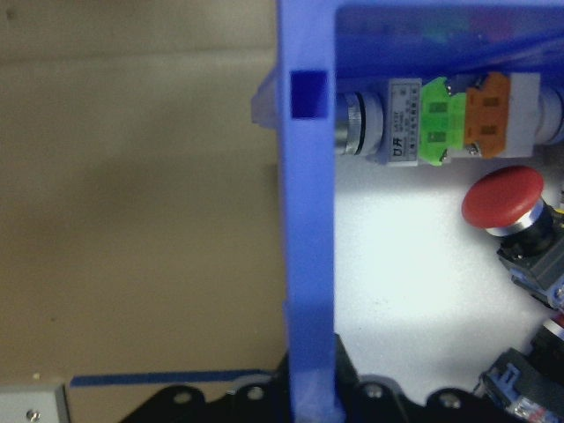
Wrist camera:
Which is the more distant of pixel (x=537, y=233) and pixel (x=43, y=103)? Answer in a sentence. Answer: Of pixel (x=537, y=233) and pixel (x=43, y=103), the more distant from the viewpoint is pixel (x=43, y=103).
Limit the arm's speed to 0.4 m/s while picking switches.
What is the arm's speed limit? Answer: 0.4 m/s
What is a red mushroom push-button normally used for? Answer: It is normally pressed to stop a machine in an emergency.
camera distance: the spot at pixel (x=308, y=265) less than the red mushroom push-button at pixel (x=501, y=198)? Answer: yes
How far away does the green-and-orange switch block at pixel (x=449, y=119) sit from the point where this was shot? No need to be exact. Answer in a sentence. Answer: The green-and-orange switch block at pixel (x=449, y=119) sits 9 inches from the camera.
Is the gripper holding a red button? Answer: No, it isn't.
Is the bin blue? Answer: Yes, it's blue.
